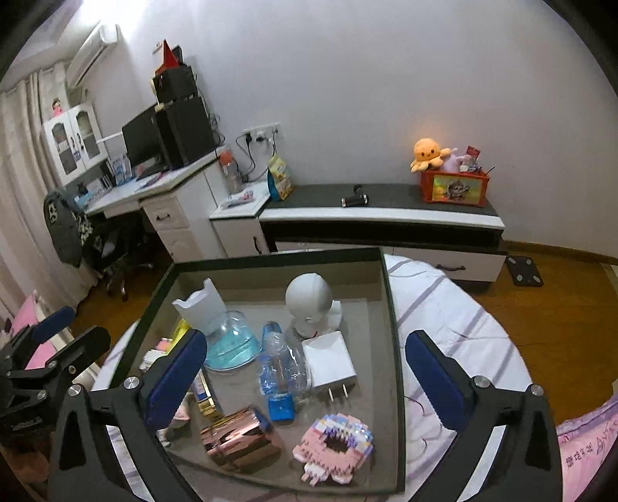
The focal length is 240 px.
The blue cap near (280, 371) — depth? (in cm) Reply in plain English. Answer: The camera sees the blue cap near (280, 371) at a depth of 19.4 centimeters.
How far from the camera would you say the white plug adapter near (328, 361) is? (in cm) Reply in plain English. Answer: The distance from the camera to the white plug adapter near (328, 361) is 19.3 centimeters.
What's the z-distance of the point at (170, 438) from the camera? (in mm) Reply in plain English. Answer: The estimated depth of the point at (170, 438) from the camera is 165 millimeters.
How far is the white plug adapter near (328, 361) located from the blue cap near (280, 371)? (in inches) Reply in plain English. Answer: Between the white plug adapter near (328, 361) and the blue cap near (280, 371), the distance is 1.7 inches.
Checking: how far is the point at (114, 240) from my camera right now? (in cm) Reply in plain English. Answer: The camera is separated from the point at (114, 240) by 135.4 centimeters.
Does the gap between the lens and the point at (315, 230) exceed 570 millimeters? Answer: yes
